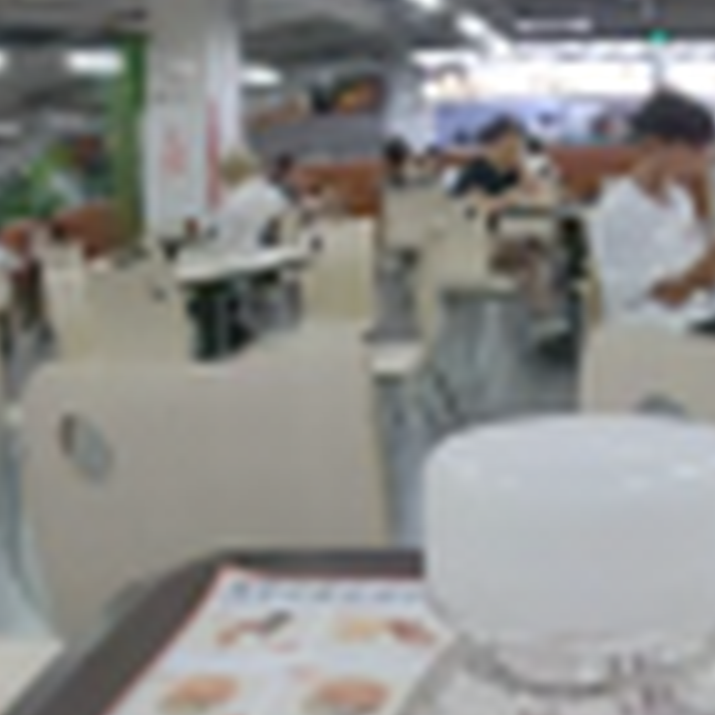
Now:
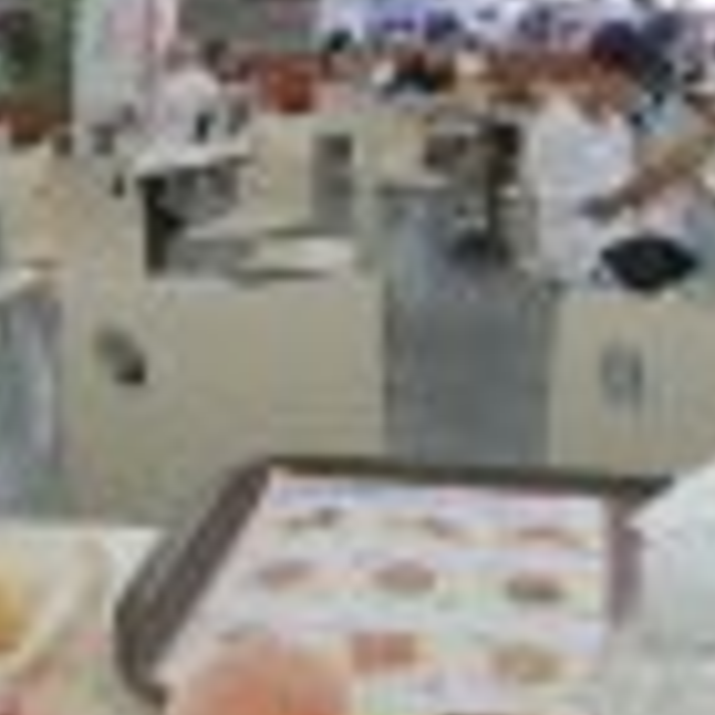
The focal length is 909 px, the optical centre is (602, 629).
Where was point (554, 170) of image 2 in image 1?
[618, 254]
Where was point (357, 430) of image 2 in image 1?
[352, 520]
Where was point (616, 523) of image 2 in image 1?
hidden
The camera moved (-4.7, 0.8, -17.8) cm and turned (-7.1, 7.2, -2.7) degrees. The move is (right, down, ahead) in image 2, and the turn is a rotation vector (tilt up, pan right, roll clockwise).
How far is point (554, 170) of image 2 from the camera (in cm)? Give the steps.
Same point in image 1: (618, 254)
Lens distortion: too large to triangulate
Estimated depth ~ 237.7 cm
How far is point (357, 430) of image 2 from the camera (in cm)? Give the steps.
Same point in image 1: (352, 520)
Lens distortion: too large to triangulate
Estimated depth ~ 85.3 cm
